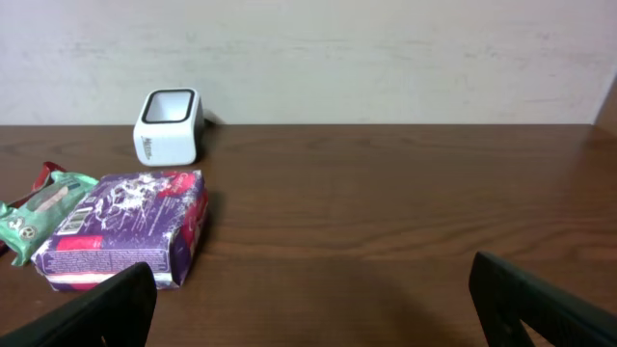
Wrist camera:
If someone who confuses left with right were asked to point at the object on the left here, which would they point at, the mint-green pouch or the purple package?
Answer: the purple package
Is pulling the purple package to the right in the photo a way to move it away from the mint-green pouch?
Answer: yes
